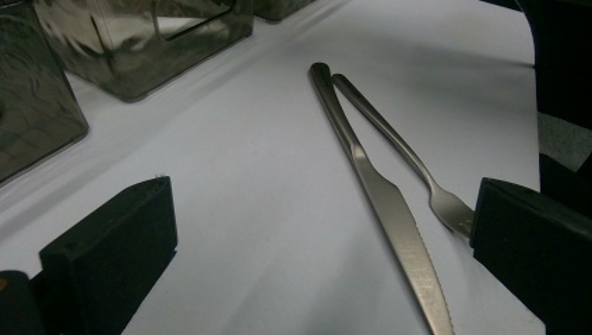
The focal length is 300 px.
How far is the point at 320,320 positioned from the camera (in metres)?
0.131

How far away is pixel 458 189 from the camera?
0.194m

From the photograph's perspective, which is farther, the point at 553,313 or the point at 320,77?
the point at 320,77

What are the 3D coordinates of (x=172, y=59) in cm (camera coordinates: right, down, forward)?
(-9.0, -7.9, 22.0)

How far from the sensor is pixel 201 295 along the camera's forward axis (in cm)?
13.2

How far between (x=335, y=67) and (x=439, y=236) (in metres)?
0.173

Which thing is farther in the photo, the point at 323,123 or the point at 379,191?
the point at 323,123

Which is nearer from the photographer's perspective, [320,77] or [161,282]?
[161,282]

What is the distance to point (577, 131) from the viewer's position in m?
1.280

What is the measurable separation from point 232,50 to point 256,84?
0.177ft

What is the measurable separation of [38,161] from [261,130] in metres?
0.127

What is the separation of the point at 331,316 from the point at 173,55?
200 millimetres

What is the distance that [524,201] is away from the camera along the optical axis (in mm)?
69

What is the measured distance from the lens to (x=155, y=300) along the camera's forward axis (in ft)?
0.420

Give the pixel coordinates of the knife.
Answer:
(391, 210)

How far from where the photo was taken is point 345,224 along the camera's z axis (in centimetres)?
16.5

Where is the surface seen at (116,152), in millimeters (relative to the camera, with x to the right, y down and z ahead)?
(-106, -9, 178)

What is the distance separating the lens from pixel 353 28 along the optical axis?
1.098 feet
